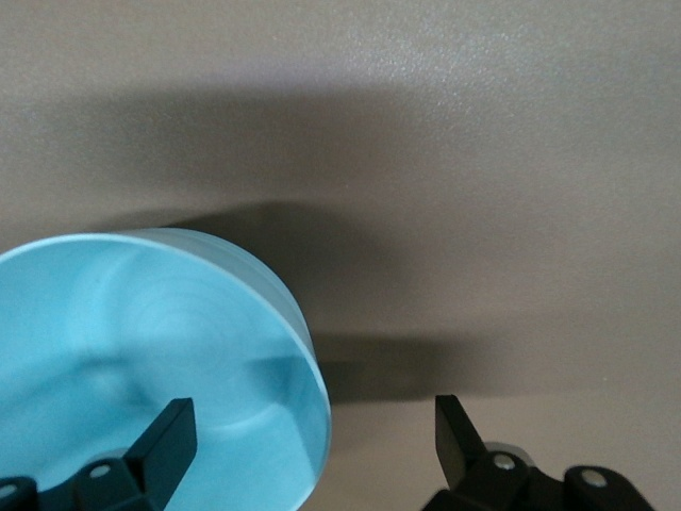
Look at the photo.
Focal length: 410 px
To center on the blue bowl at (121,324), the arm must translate left.
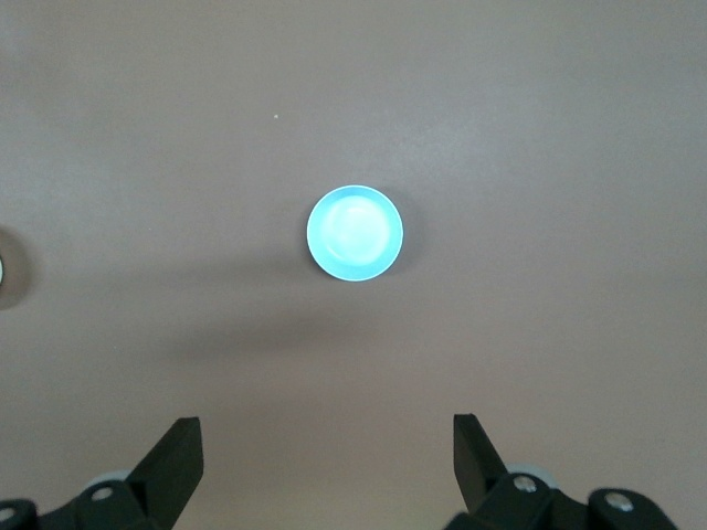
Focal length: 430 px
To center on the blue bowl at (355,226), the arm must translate right.
